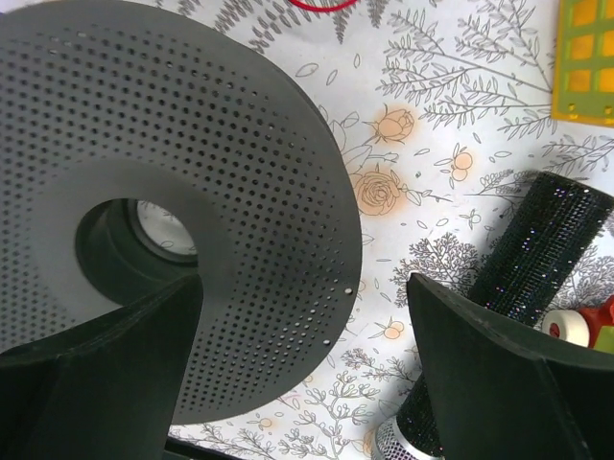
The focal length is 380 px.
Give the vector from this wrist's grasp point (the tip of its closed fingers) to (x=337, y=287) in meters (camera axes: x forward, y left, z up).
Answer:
(0.019, -0.015, -0.004)

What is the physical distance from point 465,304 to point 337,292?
0.228 ft

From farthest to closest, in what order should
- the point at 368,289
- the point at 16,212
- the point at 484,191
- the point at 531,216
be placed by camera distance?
the point at 368,289 > the point at 484,191 > the point at 531,216 > the point at 16,212

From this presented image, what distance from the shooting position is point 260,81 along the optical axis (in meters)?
0.136

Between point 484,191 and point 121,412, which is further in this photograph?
point 484,191

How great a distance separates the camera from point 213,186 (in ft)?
0.496

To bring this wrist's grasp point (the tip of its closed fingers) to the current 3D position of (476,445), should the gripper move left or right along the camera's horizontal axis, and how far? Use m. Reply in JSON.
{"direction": "right", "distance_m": 0.042}

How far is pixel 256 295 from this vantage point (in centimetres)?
17.2

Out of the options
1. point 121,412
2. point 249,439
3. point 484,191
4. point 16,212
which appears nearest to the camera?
point 121,412

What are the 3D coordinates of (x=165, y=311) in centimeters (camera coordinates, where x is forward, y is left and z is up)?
(11.1, 4.2, -2.3)

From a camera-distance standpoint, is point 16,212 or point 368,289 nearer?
point 16,212

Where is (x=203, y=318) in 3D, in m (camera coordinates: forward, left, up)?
(0.175, 0.048, -0.039)

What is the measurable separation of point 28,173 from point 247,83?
9.7 centimetres

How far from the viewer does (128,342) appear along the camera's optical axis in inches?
3.51

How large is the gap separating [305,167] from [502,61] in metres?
0.128

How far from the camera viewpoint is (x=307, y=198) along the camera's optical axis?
0.506 ft

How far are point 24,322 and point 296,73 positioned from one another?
0.598 ft

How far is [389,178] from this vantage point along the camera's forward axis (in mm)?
217

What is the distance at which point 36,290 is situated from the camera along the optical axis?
17.1cm

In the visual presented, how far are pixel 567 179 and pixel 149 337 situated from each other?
0.200 m

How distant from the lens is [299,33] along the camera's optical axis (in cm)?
19.0

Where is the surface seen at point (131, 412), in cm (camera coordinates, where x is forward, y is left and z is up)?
(9.1, 4.3, -4.4)

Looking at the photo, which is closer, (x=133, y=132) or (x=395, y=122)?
(x=133, y=132)

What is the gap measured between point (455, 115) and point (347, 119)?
0.191 feet

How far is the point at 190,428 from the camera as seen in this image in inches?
11.52

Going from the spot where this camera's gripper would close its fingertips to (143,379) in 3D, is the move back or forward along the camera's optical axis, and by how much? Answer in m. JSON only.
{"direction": "back", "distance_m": 0.052}

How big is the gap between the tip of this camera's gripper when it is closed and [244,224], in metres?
0.035
